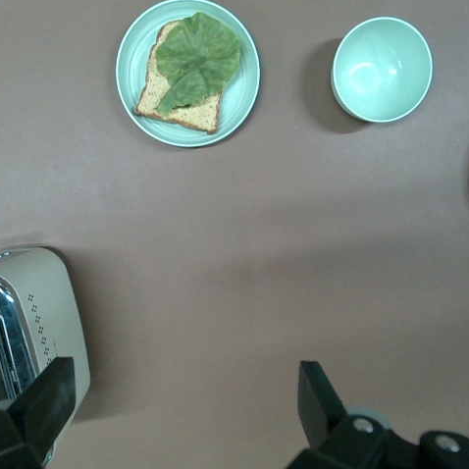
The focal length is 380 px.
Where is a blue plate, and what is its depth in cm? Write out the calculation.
Pixel: (237, 100)
Endpoints: (116, 72), (259, 72)
Size in the image = 259 - 116 = 143 px
Actual size: about 19.9 cm
Depth = focal length * actual size / size in the image = 380 * 19.9 / 143 = 52.9 cm
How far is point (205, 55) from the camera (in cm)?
51.7
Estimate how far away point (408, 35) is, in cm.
50.4
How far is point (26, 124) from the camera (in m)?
0.546
